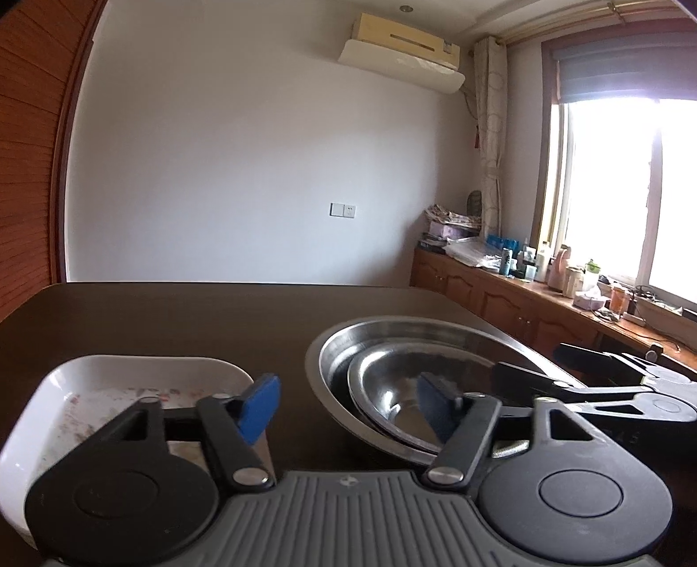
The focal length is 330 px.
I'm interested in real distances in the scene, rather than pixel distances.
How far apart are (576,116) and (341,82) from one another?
1.510 metres

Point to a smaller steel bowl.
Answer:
(391, 386)

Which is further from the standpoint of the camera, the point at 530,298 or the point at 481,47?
the point at 481,47

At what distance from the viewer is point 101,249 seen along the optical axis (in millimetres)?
1677

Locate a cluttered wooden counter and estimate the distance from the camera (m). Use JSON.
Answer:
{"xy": [547, 297], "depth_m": 1.246}

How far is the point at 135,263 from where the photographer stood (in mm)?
1781

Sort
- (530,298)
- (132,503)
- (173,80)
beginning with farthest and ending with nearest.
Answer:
(173,80)
(530,298)
(132,503)

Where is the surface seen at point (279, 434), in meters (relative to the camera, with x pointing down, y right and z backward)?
(0.094, -0.043, -0.188)

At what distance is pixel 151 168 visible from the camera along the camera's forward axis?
1.669 metres

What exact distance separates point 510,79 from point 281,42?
1548 mm

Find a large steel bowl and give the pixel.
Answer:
(343,346)

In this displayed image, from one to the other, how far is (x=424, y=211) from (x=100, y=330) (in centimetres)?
223.0

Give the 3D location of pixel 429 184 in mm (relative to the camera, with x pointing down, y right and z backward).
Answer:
(-705, 570, -2234)

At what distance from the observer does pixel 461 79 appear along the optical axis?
1839mm

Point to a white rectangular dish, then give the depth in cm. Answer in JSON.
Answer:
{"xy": [103, 382], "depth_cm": 17.3}

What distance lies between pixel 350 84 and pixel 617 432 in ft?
7.406

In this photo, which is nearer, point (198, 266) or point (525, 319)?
point (525, 319)

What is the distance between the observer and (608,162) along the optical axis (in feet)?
4.354

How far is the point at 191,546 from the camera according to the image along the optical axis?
1.48 inches

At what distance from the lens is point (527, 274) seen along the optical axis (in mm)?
1586

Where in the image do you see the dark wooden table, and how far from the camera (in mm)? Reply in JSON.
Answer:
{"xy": [192, 315], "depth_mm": 339}

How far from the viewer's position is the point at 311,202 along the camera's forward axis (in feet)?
6.680
